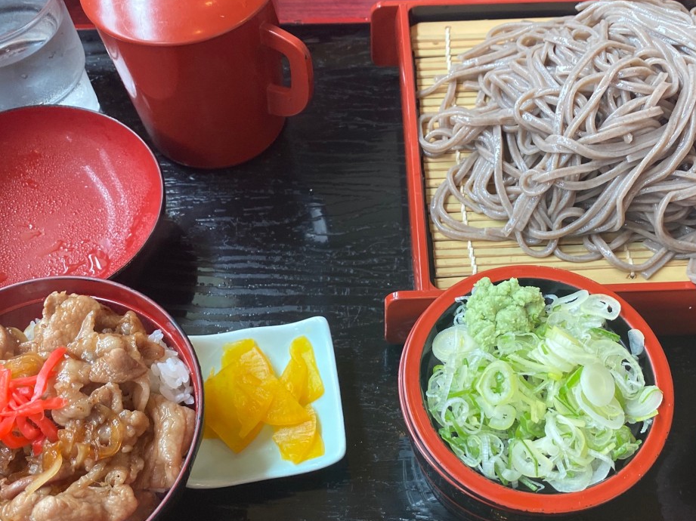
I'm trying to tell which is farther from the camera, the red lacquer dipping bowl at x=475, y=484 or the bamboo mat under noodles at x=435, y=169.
bamboo mat under noodles
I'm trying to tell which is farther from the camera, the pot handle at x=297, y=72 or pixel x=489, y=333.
pot handle at x=297, y=72
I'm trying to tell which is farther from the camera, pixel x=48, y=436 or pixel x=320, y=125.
pixel x=320, y=125
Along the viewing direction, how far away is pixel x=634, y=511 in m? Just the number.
0.383
